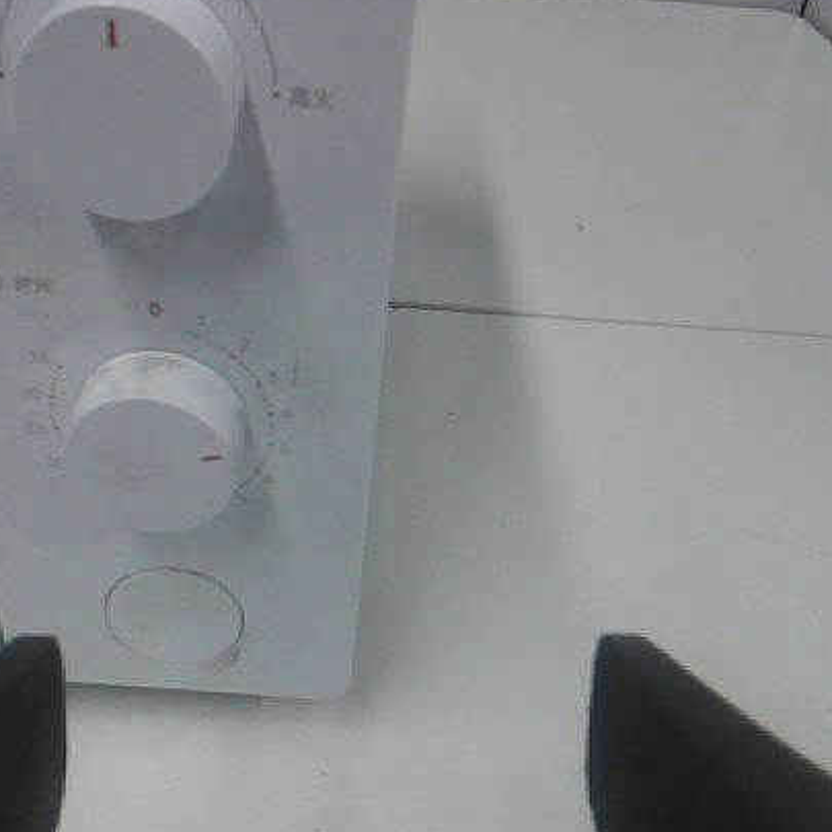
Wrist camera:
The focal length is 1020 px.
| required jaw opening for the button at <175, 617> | 3.5 centimeters |
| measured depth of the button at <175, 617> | 26.0 centimeters |
